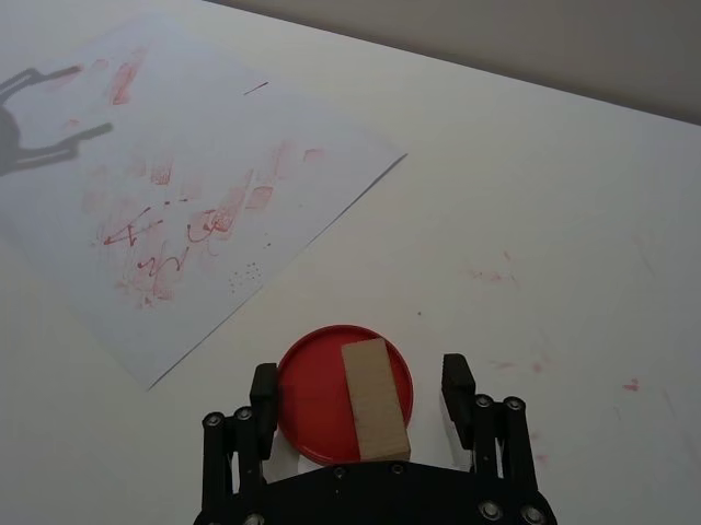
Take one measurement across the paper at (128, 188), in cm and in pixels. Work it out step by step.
Real span ~ 20.5 cm
Opposite edges: (40, 270), (255, 72)
Span in pixels = sqrt((255 - 40)**2 + (270 - 72)**2) = 292 px
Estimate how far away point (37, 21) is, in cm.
37.8
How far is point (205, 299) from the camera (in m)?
0.236
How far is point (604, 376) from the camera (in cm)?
20.7
